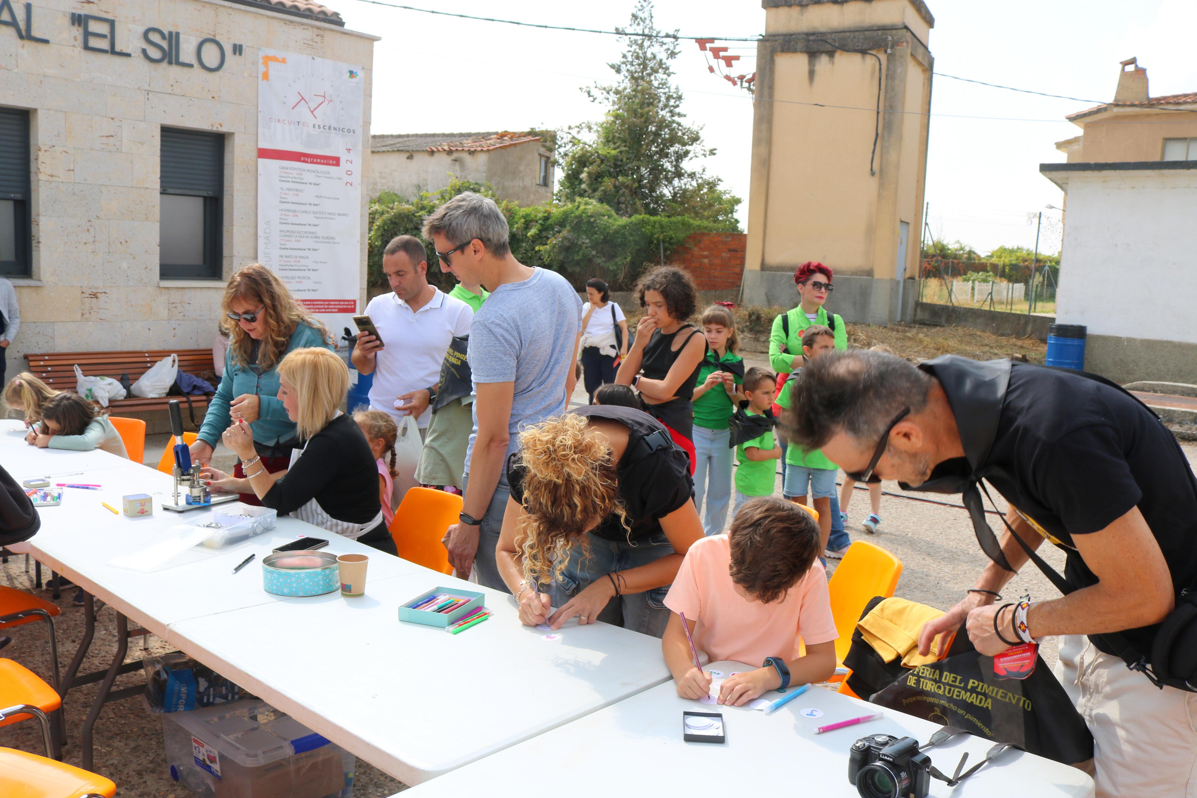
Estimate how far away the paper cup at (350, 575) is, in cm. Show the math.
Edge pixels: (352, 553), (352, 596)
True size ≈ 12.7 cm
Apparent size = 596 - 553 = 43 px
Focal length ≈ 880 px
Depth = focal length * true size / apparent size = 880 * 12.7 / 43 = 259.9 cm
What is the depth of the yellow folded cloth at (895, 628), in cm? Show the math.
Edge pixels: (861, 637), (942, 637)
True size ≈ 21.9 cm
Apparent size = 942 - 861 = 81 px
Depth = focal length * true size / apparent size = 880 * 21.9 / 81 = 237.9 cm
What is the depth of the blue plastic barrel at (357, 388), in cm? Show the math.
Edge pixels: (357, 371), (351, 413)
True size ≈ 30.7 cm
Apparent size = sqrt((357 - 351)^2 + (413 - 371)^2) = 42 px
Depth = focal length * true size / apparent size = 880 * 30.7 / 42 = 643.2 cm
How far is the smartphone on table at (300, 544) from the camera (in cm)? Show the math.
Edge pixels: (273, 549), (325, 546)
True size ≈ 18.0 cm
Apparent size = sqrt((325 - 273)^2 + (549 - 546)^2) = 52 px
Depth = focal length * true size / apparent size = 880 * 18.0 / 52 = 304.6 cm
